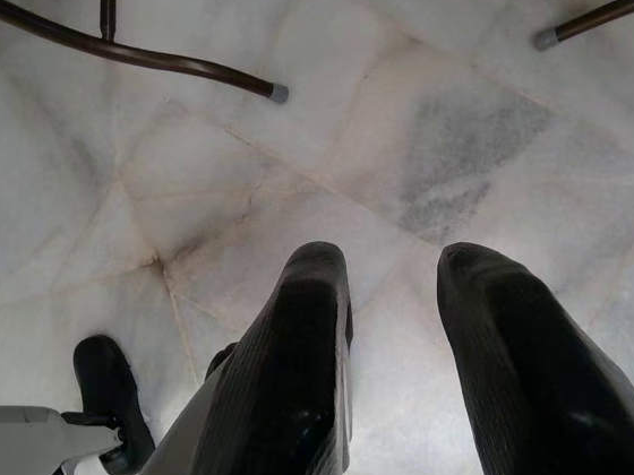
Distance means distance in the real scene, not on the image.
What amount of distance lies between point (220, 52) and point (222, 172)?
188 millimetres

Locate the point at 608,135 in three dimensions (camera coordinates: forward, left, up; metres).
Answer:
(0.632, -0.411, 0.144)

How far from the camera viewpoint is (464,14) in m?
0.664

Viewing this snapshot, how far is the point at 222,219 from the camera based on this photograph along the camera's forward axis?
67.5cm

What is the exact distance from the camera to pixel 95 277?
0.685 m

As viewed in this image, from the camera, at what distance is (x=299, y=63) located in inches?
26.87

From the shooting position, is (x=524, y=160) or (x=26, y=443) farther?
(x=524, y=160)

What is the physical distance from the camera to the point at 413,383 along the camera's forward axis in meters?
0.636

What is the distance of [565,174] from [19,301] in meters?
0.817

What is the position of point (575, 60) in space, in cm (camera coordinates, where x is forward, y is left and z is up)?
(64.3, -37.2, 25.5)

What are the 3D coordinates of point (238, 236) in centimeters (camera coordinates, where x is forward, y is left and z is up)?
(67.1, 11.4, 0.1)

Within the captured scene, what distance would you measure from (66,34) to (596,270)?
0.736m

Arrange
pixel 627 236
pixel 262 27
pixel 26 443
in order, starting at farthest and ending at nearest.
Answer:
1. pixel 262 27
2. pixel 627 236
3. pixel 26 443

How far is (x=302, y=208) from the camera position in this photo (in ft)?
2.183

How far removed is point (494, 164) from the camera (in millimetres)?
643

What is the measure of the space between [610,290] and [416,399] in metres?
0.306

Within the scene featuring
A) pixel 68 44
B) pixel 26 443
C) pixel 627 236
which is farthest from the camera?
pixel 627 236

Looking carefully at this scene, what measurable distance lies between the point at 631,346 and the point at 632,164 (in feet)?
0.820

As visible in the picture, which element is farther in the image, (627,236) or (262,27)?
(262,27)

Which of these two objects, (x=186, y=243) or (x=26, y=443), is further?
(x=186, y=243)

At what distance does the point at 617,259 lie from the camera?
2.036 feet

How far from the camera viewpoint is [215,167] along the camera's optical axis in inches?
26.81

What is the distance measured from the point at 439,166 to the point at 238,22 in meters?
0.380
